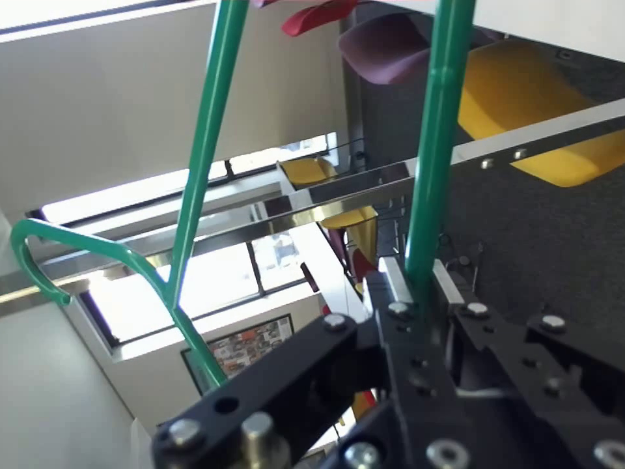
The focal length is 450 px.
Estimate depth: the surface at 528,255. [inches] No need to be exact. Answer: 85 inches
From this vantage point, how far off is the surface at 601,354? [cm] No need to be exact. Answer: 10 centimeters
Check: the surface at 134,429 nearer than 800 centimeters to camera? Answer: yes
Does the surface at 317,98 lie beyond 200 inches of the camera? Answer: no
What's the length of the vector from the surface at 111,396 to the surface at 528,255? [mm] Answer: 4040 millimeters
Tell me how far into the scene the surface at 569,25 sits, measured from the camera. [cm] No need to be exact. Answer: 65 centimeters
